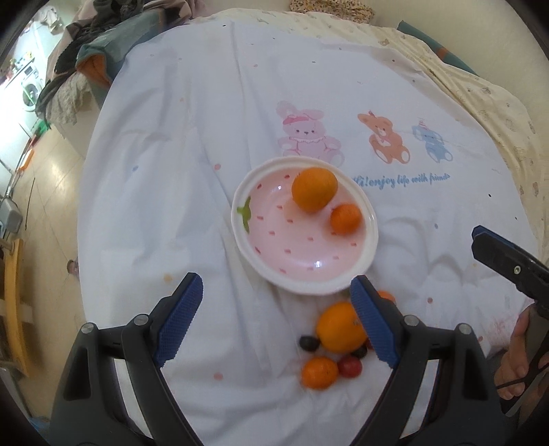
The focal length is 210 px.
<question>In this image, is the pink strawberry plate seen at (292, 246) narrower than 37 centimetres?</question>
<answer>yes</answer>
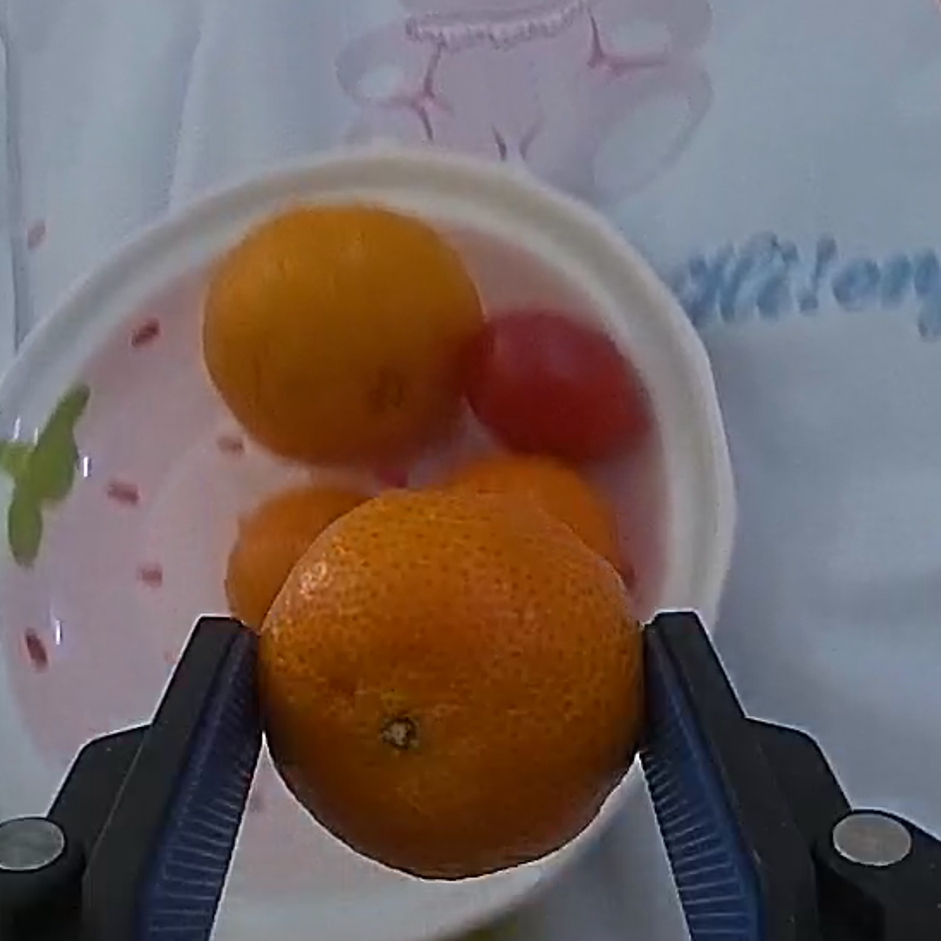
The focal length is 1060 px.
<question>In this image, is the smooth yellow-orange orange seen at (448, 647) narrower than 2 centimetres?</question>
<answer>no</answer>
